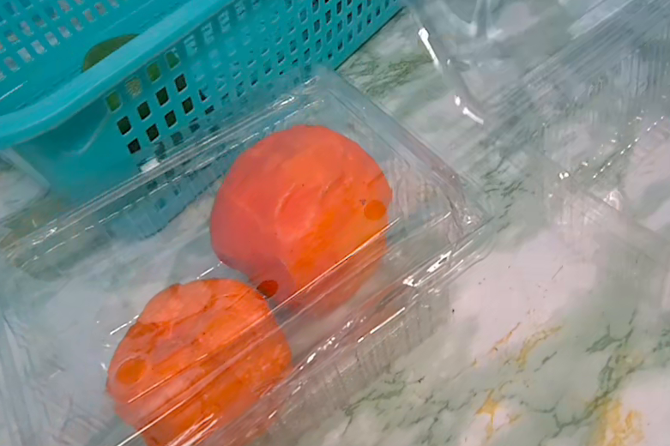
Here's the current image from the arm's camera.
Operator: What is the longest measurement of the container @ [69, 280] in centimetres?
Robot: Somewhere around 23.6cm.
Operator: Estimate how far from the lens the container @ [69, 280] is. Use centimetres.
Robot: Roughly 29.9cm.
